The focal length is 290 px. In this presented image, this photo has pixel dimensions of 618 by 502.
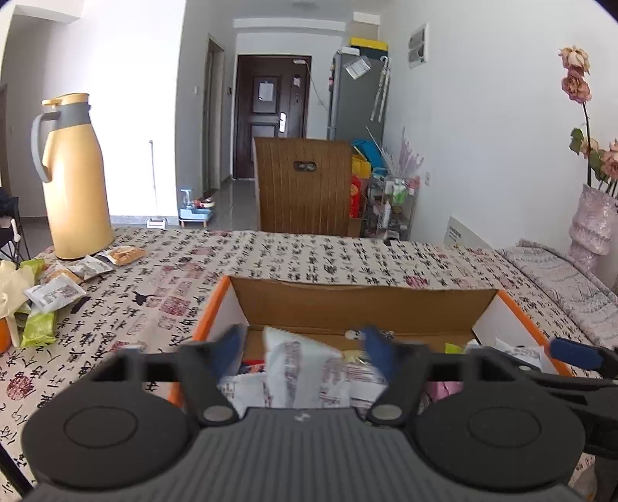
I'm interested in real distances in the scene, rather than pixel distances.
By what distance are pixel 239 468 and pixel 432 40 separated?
2242mm

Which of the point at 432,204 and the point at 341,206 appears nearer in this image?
the point at 341,206

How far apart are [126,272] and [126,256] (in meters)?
0.036

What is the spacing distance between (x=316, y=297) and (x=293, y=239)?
279 millimetres

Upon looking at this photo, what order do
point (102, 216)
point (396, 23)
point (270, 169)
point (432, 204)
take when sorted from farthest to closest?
point (396, 23) > point (432, 204) > point (270, 169) > point (102, 216)

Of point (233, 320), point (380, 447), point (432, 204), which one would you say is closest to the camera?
point (380, 447)

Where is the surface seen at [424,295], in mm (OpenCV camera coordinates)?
(132, 41, 296)

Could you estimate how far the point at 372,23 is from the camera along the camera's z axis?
2.581 m

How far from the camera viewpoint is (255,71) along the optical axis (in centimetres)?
377.3

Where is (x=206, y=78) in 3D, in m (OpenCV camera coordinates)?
(-1.146, -2.109, 2.774)

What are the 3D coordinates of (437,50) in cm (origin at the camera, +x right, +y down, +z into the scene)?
(87.1, -135.2, 136.4)

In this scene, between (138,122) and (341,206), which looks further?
(138,122)

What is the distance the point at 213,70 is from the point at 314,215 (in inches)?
130.18

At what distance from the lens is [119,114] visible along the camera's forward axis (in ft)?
6.782

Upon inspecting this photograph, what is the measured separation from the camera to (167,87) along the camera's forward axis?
2021 mm

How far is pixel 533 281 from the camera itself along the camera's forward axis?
46.0 cm

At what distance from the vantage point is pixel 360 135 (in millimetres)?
2699

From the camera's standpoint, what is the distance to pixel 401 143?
216.3 centimetres

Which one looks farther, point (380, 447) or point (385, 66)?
point (385, 66)

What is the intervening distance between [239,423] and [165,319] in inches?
11.93

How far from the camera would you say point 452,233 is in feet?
4.547

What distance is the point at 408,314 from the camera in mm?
308

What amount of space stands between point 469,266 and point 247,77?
452.1 cm
